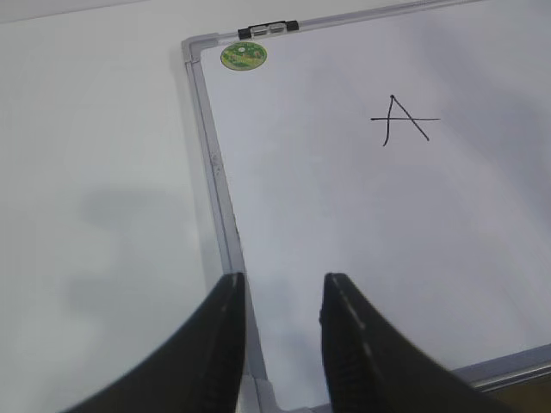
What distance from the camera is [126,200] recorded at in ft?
1.243

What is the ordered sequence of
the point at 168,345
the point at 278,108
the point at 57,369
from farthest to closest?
the point at 278,108 → the point at 57,369 → the point at 168,345

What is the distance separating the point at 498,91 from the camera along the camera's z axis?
1.443 feet

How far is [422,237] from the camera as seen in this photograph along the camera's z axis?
34.4 centimetres

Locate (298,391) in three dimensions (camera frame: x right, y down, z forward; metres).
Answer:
(0.015, 0.131, 0.279)

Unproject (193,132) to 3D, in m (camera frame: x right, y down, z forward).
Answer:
(-0.082, -0.060, 0.424)

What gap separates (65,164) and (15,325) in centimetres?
15.4

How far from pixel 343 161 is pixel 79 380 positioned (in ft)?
0.893

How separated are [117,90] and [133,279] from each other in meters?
0.229

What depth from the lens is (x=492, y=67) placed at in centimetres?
46.2

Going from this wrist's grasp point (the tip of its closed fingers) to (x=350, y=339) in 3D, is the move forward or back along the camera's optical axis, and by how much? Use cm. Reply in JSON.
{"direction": "back", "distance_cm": 3.5}

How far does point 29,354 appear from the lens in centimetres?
30.3

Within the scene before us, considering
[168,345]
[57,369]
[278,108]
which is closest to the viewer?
[168,345]

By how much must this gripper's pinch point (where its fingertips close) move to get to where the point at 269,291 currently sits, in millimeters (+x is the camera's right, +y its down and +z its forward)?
(-7, 40, 202)

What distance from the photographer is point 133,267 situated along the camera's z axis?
34.0 centimetres

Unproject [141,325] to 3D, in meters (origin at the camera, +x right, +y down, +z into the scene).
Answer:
(-0.098, 0.098, 0.312)

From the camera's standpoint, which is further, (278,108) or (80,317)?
(278,108)

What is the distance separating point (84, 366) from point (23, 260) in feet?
0.357

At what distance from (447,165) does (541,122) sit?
0.372 feet

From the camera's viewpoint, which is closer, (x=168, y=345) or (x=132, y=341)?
(x=168, y=345)

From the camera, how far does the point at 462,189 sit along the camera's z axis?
0.370 meters

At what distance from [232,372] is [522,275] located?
0.300 m

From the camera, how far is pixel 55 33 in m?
0.528

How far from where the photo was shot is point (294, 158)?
397 millimetres

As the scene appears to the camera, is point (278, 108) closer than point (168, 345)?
No

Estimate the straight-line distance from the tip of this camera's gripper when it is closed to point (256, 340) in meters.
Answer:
0.193

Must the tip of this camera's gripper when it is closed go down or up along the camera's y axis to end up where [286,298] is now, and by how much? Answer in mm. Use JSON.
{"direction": "down", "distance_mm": 44}
